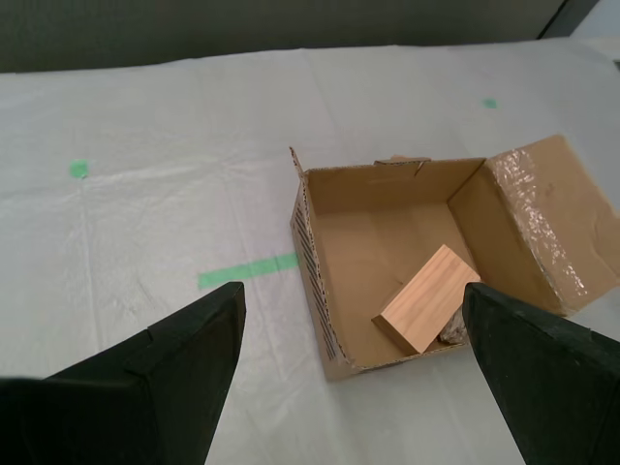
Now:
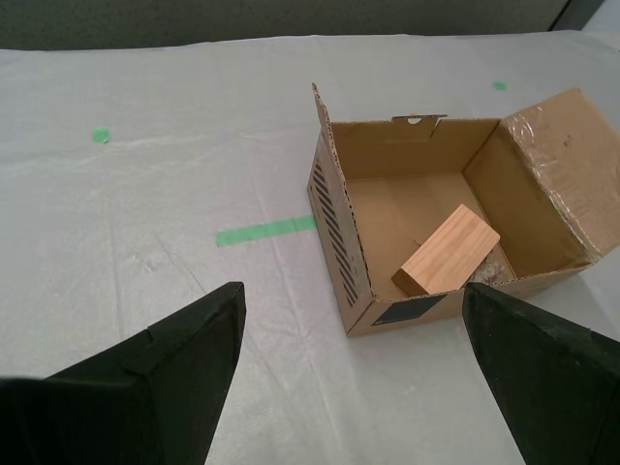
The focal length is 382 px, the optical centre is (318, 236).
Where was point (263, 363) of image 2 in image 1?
[244, 411]
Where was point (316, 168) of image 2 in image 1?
[297, 210]
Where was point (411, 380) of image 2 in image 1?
[387, 424]
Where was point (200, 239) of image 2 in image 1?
[181, 282]
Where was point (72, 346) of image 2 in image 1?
hidden
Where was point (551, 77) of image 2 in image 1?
[543, 93]
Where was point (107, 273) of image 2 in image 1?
[88, 321]
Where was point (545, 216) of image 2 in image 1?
[525, 263]
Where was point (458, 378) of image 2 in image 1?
[434, 420]
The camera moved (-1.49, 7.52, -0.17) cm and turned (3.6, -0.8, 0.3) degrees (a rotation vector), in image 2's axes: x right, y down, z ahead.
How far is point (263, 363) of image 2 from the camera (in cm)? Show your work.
Match in image 1: (244, 411)
Lens distortion: small
Corrected for the turn = (244, 411) rotated by (-3.6, 0.8, -0.3) degrees = (248, 441)
Parallax in y = 441 − 363 = 78 px
Pixels from centre = 441 − 236 = 205 px
Depth = (focal length × move down − pixels from centre × move ahead) / parallax = (382 × 7.52 − 205 × (-0.17)) / 78 = (2872.64 − (-34.85)) / 78 = 2907.49 / 78 = 37.3 cm
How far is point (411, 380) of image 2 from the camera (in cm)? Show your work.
Match in image 1: (387, 424)
Lens distortion: small
Corrected for the turn = (387, 424) rotated by (-3.6, 0.8, -0.3) degrees = (396, 455)
Parallax in y = 455 − 380 = 75 px
Pixels from centre = 455 − 236 = 219 px
Depth = (focal length × move down − pixels from centre × move ahead) / parallax = (382 × 7.52 − 219 × (-0.17)) / 75 = (2872.64 − (-37.23)) / 75 = 2909.87 / 75 = 38.8 cm
